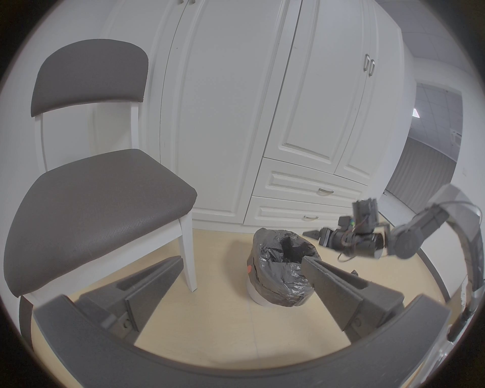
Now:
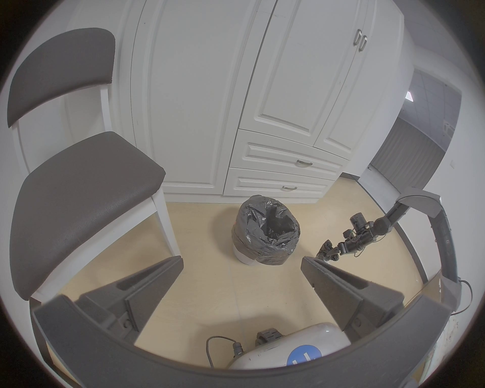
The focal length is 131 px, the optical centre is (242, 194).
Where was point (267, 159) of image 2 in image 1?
[290, 188]
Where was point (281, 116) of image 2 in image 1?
[303, 144]
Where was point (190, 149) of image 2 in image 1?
[214, 176]
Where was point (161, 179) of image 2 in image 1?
[193, 200]
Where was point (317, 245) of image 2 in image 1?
hidden
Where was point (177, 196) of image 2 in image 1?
[196, 222]
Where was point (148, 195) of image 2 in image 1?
[176, 217]
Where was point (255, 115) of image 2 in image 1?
[279, 144]
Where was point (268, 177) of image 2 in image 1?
[290, 206]
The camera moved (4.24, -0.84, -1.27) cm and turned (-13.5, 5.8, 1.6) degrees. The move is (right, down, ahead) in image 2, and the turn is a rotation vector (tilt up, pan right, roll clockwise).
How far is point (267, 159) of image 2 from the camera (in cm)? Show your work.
Match in image 1: (290, 188)
Lens distortion: small
With the camera's turn undone = (290, 188) rotated by (13.5, -5.8, -1.6) degrees = (276, 156)
Disparity in x = 276 − 267 = 9 px, too small to triangulate
Depth ≈ 60.5 cm
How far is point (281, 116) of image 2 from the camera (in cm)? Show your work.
Match in image 1: (303, 144)
Lens distortion: too large to triangulate
Depth ≈ 46.2 cm
